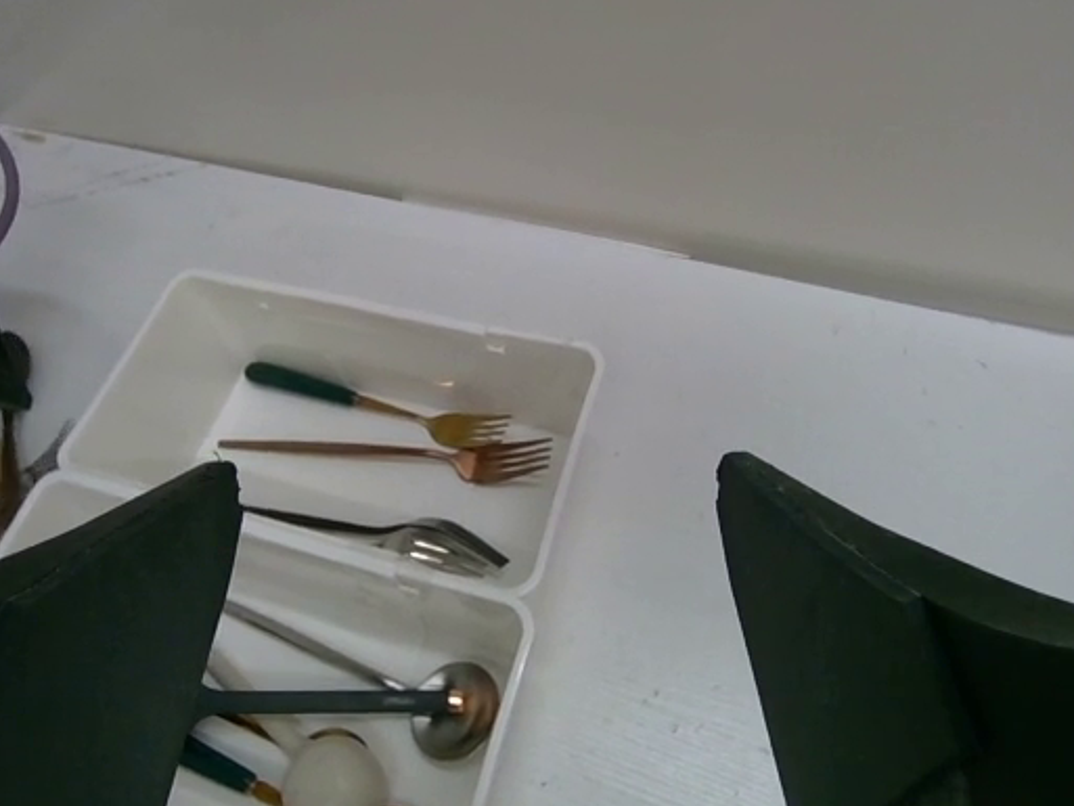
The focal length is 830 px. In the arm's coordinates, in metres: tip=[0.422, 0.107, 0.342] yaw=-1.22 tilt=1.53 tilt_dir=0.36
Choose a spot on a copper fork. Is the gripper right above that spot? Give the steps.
Copper fork: at (499, 461)
Going straight down, the gripper lands at: (566, 803)
Gap right in the picture ≈ -0.032 m
Gap up in the picture ≈ 0.183 m
Picture right, in the arm's axes = (cos(yaw), sin(yaw)) = (cos(-1.22), sin(-1.22)) = (0.344, -0.939)
Picture up, in the arm's axes = (-sin(yaw), cos(yaw)) = (0.939, 0.344)
Move = gap right * picture right + gap up * picture up = -0.032 * (0.344, -0.939) + 0.183 * (0.939, 0.344) = (0.161, 0.093) m
Target = tip + move = (0.422, 0.107) + (0.161, 0.093) = (0.583, 0.200) m
Length of the move = sqrt(0.161^2 + 0.093^2) = 0.186 m
Lined up (within 0.02 m)? 0.186 >= 0.02, so no
